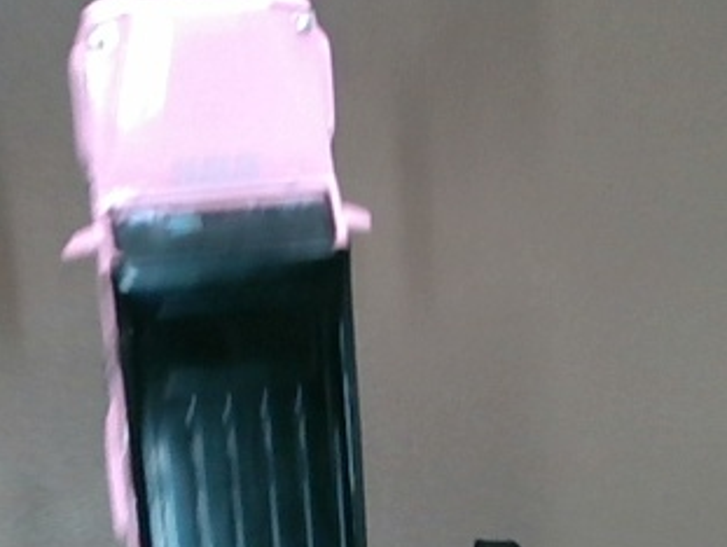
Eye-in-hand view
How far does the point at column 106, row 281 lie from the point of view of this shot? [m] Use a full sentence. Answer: The depth of the point at column 106, row 281 is 0.140 metres.
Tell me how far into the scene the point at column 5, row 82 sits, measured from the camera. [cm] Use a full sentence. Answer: The range from the camera to the point at column 5, row 82 is 18.6 centimetres.
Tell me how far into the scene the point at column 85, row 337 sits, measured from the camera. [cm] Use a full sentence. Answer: The point at column 85, row 337 sits 20.1 centimetres from the camera.
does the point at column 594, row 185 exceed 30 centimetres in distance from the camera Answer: No
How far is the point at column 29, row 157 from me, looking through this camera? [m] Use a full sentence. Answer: In camera coordinates, the point at column 29, row 157 has a depth of 0.190 metres.
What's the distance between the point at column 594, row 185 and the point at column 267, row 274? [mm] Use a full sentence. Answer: The vector from the point at column 594, row 185 to the point at column 267, row 274 has a length of 109 millimetres.
